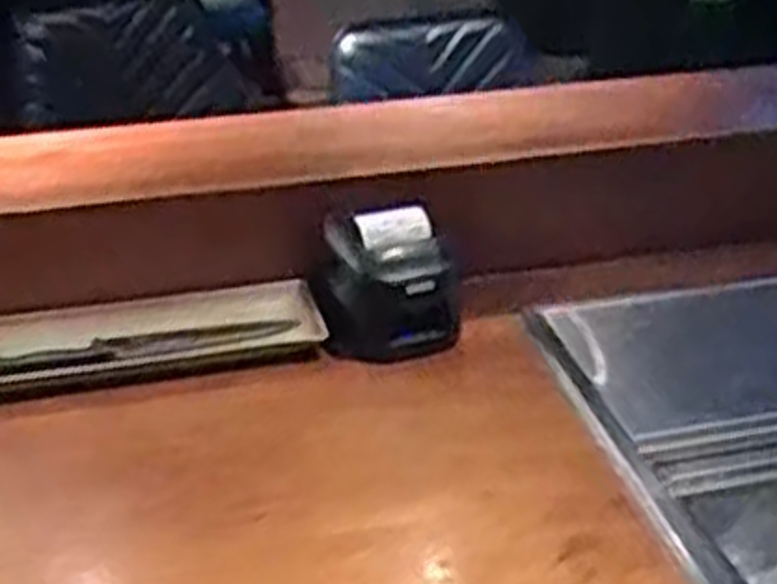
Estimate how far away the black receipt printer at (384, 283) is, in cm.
136.6
